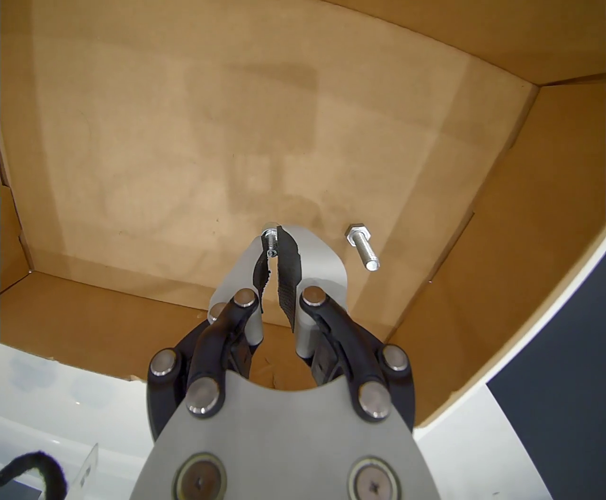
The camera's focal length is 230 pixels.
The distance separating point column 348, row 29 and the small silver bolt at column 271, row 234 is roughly 10.7 centimeters.
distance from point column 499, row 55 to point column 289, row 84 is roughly 10.0 centimeters
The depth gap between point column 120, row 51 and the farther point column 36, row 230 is 5.1 centimeters.
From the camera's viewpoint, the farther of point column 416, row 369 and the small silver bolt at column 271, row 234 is point column 416, row 369.
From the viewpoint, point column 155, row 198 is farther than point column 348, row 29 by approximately 4.5 centimeters.
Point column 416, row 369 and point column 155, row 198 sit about 20.7 centimeters from each other.
